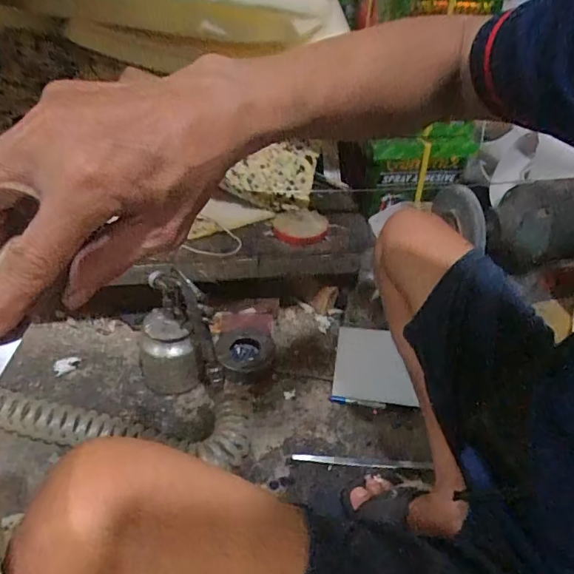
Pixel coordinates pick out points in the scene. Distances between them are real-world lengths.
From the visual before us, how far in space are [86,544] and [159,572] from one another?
3.7 centimetres

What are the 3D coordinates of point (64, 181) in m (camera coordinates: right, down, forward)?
(-0.089, -0.042, 0.187)

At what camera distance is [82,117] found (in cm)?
19.7

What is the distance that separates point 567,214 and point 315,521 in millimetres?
817

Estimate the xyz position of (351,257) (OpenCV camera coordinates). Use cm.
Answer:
(11.9, -5.5, 86.1)

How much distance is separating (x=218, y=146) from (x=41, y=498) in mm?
198

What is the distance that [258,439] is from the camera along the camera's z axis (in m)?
0.716

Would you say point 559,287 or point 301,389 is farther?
point 559,287

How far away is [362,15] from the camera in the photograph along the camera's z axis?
121.9cm

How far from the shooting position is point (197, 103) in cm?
22.7

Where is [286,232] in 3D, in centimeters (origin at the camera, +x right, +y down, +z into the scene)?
(-0.1, -9.9, 84.6)

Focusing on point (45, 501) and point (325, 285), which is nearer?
point (45, 501)

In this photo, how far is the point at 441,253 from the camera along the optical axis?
587 millimetres

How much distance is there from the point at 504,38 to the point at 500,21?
0.55 inches

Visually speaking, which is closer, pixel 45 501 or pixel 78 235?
pixel 78 235

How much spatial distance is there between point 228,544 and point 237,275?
2.042 feet

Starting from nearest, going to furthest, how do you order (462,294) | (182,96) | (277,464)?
(182,96), (462,294), (277,464)

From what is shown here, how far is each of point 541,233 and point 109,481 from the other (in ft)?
2.871

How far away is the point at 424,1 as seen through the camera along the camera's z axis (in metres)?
0.946

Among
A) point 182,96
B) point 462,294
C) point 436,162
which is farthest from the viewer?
point 436,162

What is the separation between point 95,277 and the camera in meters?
0.230

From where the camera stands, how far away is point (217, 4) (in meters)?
0.696

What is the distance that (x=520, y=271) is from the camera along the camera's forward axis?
0.904m
